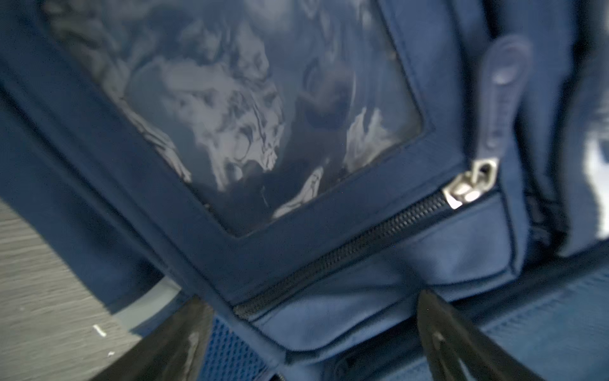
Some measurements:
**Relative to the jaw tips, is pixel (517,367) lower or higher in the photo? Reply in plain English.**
In the photo, pixel (517,367) appears lower than the jaw tips.

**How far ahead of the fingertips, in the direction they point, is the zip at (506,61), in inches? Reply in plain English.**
The remaining forward travel before the fingers are even with the zip at (506,61) is 0.4 in.

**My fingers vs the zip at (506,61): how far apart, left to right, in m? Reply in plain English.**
The arm's lateral step to align the jaws with the zip at (506,61) is 0.060 m to the right.

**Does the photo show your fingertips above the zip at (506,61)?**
No.

